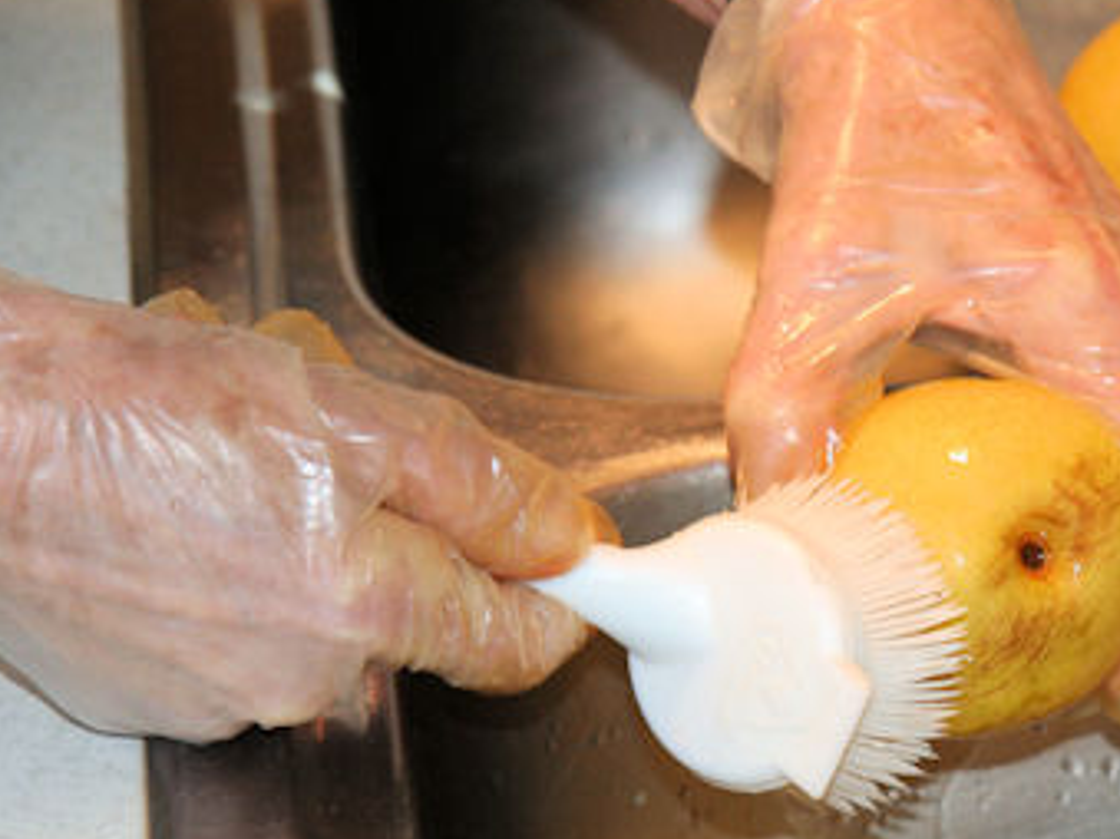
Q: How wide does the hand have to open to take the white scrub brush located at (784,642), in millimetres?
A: Looks like 66 millimetres.
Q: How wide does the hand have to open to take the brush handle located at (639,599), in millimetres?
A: Looks like 22 millimetres.
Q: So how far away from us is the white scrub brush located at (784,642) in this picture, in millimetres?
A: 693 millimetres, roughly.
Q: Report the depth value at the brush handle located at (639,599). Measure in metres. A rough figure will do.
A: 0.71 metres.
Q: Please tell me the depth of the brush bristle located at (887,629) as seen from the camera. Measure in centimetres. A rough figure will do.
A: I'd estimate 70 centimetres.
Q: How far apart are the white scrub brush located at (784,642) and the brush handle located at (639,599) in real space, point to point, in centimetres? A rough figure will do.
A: Roughly 3 centimetres.
